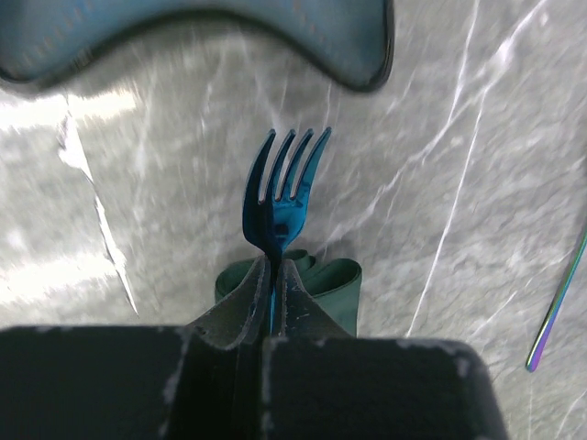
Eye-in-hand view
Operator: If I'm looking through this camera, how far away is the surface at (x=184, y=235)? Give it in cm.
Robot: 18.3 cm
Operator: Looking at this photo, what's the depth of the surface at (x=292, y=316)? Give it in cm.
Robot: 8.5 cm
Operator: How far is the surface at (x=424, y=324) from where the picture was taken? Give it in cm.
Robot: 25.0 cm
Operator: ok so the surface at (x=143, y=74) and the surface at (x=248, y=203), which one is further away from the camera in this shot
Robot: the surface at (x=143, y=74)
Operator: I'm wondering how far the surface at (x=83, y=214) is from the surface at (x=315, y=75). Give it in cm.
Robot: 13.0 cm
